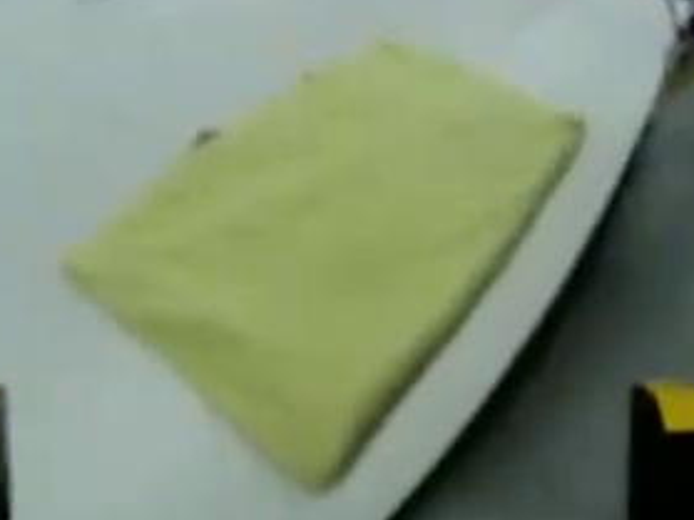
What depth would a depth sensor at the camera report for the surface at (374, 322)? Give it in mm. Somewhere near 298 mm.
From the camera's point of view, is the surface at (48, 125) or the surface at (461, 471) farther away? the surface at (48, 125)
Quick one: depth of the surface at (85, 269)? Give it in mm. It's about 304 mm away.
which one is more distant the surface at (46, 416) or the surface at (439, 120) I think the surface at (439, 120).
Can you estimate how far the surface at (46, 416) is from the surface at (461, 471)? Give it in mm. Best guess: 223 mm.
How far off is the surface at (105, 60) from whoever took this picture? Give it in mm. It's about 447 mm away.
